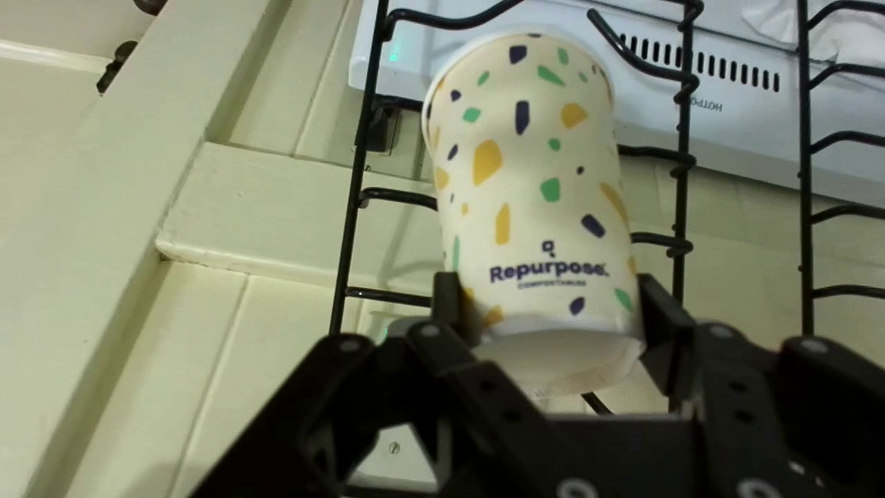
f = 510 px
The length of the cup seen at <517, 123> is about 0.13m.
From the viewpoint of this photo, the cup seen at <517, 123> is 0.17m away.
